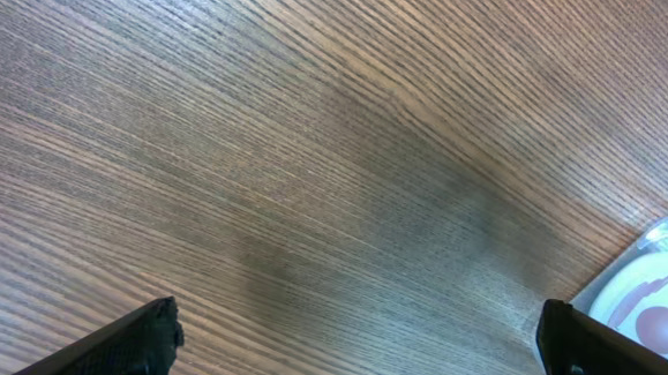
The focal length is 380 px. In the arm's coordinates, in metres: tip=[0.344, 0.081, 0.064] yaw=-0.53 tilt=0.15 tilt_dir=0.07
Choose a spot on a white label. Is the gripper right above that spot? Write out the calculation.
White label: pixel (667, 312)
Going straight down, the gripper lands at: (337, 198)
Gap right in the picture: about 0.158 m
Gap up in the picture: about -0.056 m
Picture right, in the arm's axes = (cos(yaw), sin(yaw)) = (cos(-0.53), sin(-0.53)) = (0.863, -0.506)
Picture up, in the arm's axes = (-sin(yaw), cos(yaw)) = (0.506, 0.863)
Move = gap right * picture right + gap up * picture up = 0.158 * (0.863, -0.506) + (-0.056) * (0.506, 0.863) = (0.108, -0.128) m
Target = tip + move = (0.344, 0.081) + (0.108, -0.128) = (0.452, -0.047) m
Distance to move = sqrt(0.108^2 + (-0.128)^2) = 0.167 m
Lined up (within 0.02 m)? 0.167 >= 0.02, so no
